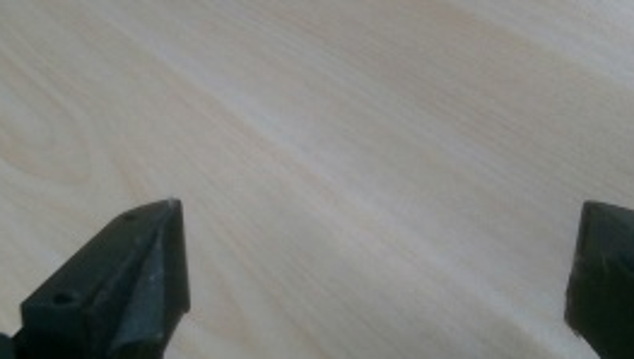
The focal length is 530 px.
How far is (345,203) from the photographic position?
0.15 m

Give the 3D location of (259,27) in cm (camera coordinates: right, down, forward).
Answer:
(-2.1, -5.6, 19.4)

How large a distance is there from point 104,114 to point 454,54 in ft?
0.40

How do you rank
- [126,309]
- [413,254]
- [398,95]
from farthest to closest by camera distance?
[398,95], [413,254], [126,309]

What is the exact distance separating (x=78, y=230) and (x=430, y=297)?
10.8 centimetres

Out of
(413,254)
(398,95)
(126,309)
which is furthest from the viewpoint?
(398,95)

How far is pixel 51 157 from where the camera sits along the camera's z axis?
0.587 ft

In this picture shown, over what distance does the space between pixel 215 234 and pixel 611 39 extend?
0.460 ft

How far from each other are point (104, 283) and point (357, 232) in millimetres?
89

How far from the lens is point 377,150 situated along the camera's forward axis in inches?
6.32

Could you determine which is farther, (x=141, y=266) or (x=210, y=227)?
(x=210, y=227)

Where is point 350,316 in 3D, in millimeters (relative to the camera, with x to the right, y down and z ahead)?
(9, 36, 137)

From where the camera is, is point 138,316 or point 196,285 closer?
point 138,316

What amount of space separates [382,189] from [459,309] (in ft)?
0.13

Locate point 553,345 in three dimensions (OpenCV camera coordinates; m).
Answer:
(0.058, 0.041, 0.126)

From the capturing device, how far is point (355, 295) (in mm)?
140

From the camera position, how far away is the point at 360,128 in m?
0.17

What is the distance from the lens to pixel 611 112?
0.15 m

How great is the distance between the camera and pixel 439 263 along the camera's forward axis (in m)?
0.14

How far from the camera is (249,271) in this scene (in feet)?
0.49

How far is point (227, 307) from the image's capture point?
0.14 metres

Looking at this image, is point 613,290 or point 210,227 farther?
point 210,227

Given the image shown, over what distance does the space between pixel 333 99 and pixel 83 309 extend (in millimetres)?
122
